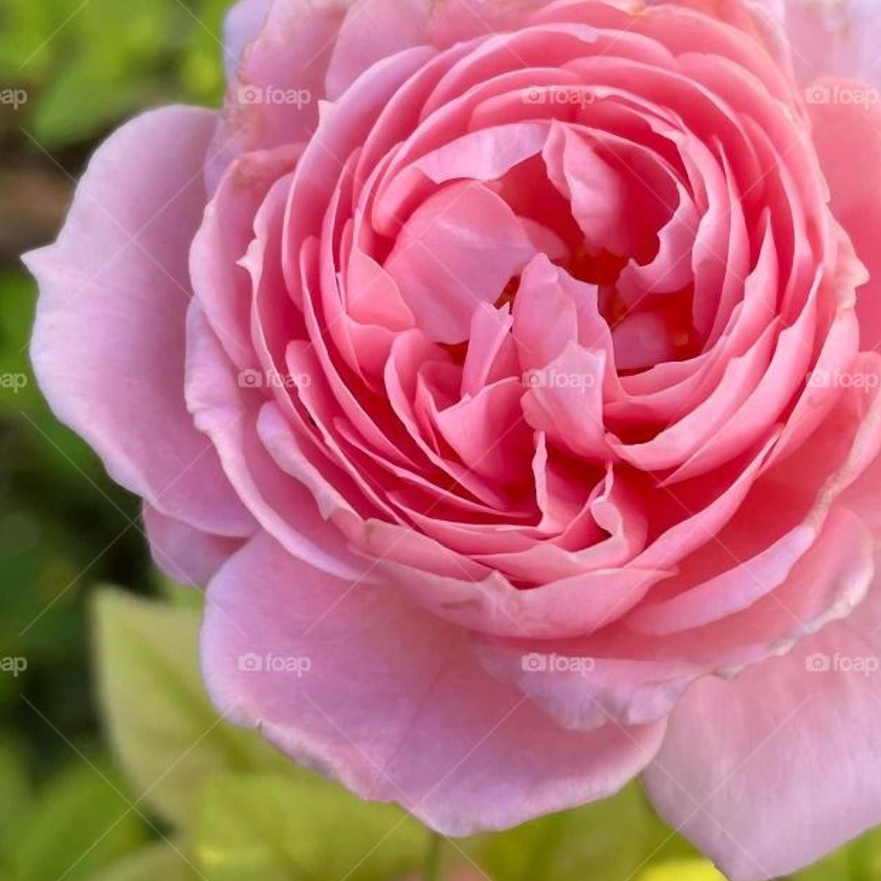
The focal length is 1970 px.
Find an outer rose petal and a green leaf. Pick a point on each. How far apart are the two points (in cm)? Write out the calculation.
Outer rose petal: pixel (396, 701), depth ≈ 16.6 cm
Green leaf: pixel (162, 705), depth ≈ 25.1 cm
Difference in the image plane ≈ 3.9 cm
Depth difference = 25.1 - 16.6 = 8.5 cm
Distance = √(difference in the image plane² + depth difference²) = √(3.9² + 8.5²) = 9.4 cm
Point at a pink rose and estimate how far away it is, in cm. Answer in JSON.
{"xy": [578, 368], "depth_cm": 16.2}
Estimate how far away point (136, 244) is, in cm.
17.4
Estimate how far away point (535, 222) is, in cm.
17.8
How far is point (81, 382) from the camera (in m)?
0.166
